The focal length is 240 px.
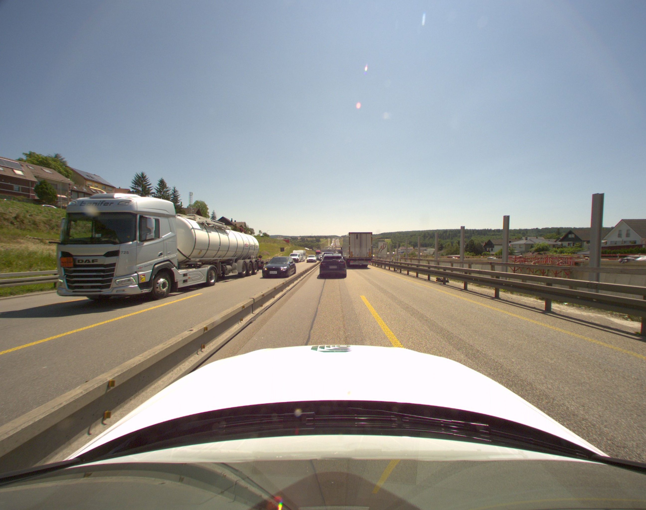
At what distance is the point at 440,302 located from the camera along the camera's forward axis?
757 cm

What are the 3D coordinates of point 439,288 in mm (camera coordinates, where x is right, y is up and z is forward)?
(4970, -1517, 10703)

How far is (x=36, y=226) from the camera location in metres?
34.2

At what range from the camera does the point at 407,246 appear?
3472 cm

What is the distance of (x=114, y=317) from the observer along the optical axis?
6.10 metres

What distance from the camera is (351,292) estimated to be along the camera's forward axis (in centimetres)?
951

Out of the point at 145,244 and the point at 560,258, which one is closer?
the point at 145,244

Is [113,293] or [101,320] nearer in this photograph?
[101,320]

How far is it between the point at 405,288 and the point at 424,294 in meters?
1.72

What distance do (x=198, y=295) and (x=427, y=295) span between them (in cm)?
869

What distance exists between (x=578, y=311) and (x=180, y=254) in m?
13.1

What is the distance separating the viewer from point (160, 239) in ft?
29.5

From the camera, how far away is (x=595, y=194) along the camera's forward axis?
9.70 metres

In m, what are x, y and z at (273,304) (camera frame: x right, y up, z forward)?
(-1.69, -1.55, 7.50)

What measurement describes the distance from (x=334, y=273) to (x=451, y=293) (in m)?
7.50

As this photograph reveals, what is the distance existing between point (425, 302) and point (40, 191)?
2848 inches

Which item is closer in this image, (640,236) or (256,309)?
(256,309)

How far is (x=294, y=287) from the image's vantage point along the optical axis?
37.2 ft

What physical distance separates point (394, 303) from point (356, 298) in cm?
128

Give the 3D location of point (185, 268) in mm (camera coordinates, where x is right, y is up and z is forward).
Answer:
(-5859, -587, 9965)

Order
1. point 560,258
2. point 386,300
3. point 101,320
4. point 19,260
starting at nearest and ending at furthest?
point 101,320 → point 386,300 → point 19,260 → point 560,258

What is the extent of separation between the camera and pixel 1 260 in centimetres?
1326

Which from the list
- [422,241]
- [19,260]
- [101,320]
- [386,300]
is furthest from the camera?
[422,241]
